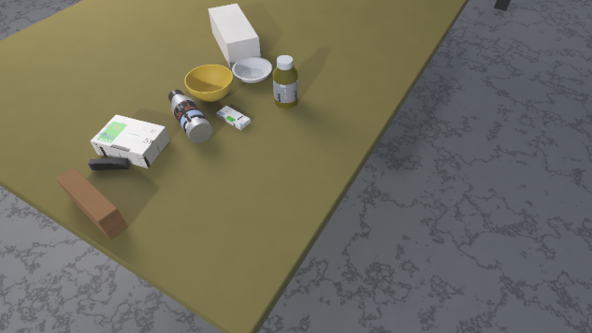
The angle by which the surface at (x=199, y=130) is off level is 89 deg.
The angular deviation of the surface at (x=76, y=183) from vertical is 90 deg.
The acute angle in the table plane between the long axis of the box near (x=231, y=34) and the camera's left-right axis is 68 deg.
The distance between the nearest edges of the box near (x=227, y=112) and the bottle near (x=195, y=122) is 3 centimeters.
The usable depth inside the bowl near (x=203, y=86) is 4 centimeters.
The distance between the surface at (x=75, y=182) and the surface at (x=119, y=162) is 9 centimeters.
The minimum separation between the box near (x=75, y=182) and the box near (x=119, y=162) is 4 centimeters.
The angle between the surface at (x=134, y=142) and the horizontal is 0 deg.
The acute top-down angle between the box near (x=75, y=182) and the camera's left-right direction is 41 deg.
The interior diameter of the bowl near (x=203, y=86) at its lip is 9 centimeters.
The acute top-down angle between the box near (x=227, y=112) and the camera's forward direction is 51 deg.
